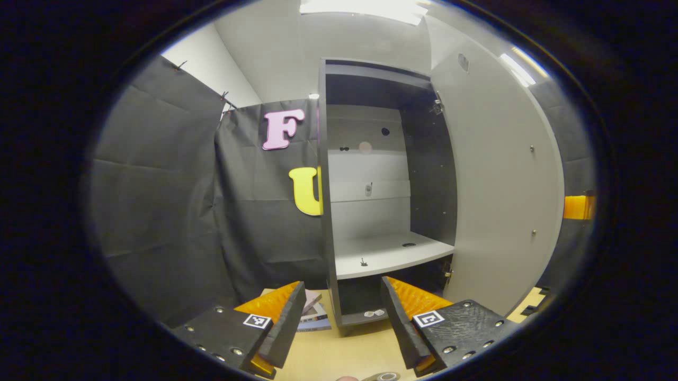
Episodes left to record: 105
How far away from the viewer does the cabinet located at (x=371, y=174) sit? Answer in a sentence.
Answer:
Along the camera's viewing axis, the cabinet located at (x=371, y=174) is 68.8cm out.
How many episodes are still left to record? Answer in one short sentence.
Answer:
There are 105 episodes left to record.
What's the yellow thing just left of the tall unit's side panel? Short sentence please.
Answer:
It's a yellow letter that looks like a U, partly hidden by the panel.
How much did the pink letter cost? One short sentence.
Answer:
I can't tell its price from the photo.
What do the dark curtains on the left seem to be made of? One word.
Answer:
Fabric
